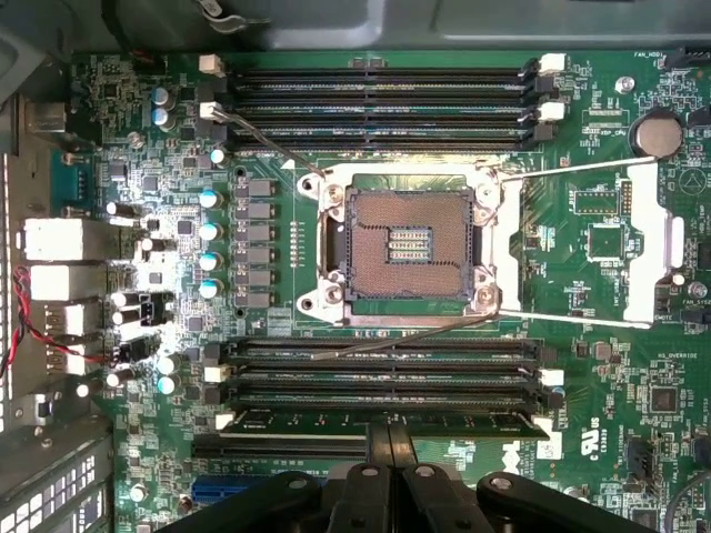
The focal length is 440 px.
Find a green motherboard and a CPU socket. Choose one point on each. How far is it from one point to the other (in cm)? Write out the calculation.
Green motherboard: pixel (620, 444), depth: about 20.7 cm
CPU socket: pixel (426, 244), depth: about 20.5 cm
Difference across the image: about 13.4 cm
Depth difference = 20.7 - 20.5 = 0.2 cm
Total distance = sqrt(difference across the image^2 + depth difference^2) = sqrt(13.4^2 + 0.2^2) = 13.4 cm
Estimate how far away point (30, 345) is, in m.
0.186
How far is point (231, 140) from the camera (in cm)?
19.3
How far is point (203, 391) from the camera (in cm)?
21.0
